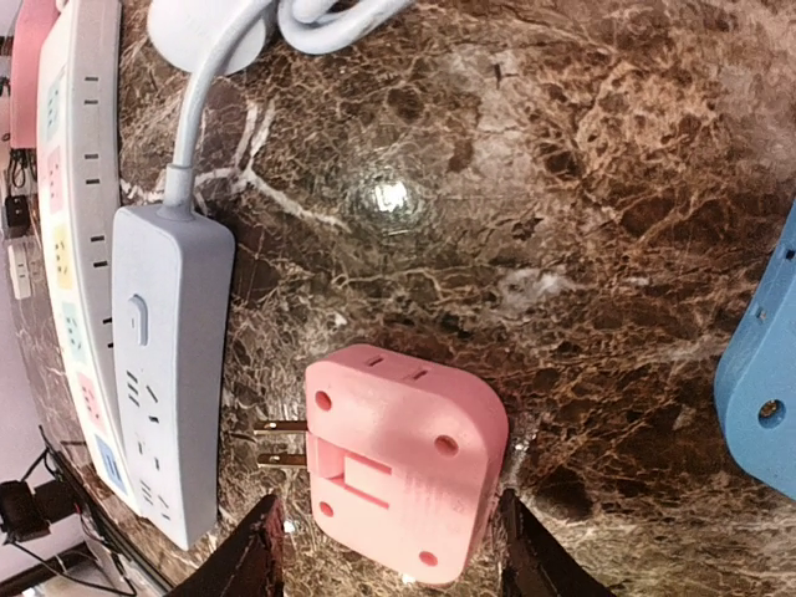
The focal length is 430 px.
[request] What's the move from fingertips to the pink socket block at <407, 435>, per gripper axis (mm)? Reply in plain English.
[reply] 5mm to the right, 16mm up and 12mm forward from the fingertips.
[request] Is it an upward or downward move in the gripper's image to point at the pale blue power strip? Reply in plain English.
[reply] Up, toward the pale blue power strip.
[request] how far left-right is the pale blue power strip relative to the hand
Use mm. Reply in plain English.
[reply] Roughly 64mm to the right.
